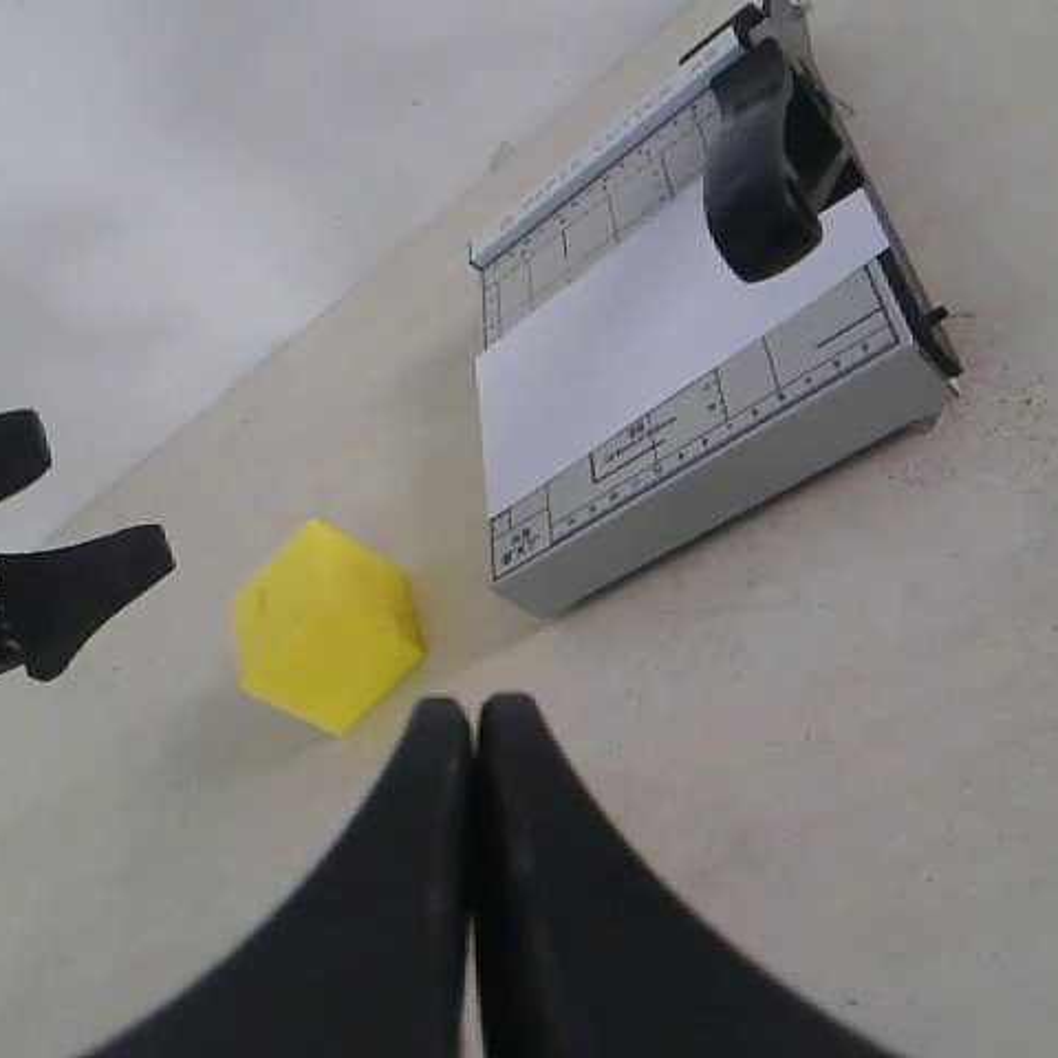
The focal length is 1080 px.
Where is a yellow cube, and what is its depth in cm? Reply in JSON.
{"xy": [322, 622], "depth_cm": 47.0}
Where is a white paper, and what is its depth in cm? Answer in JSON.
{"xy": [655, 314], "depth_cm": 43.2}
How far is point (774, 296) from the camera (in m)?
0.386
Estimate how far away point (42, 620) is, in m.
0.399
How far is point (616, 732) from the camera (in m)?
0.392
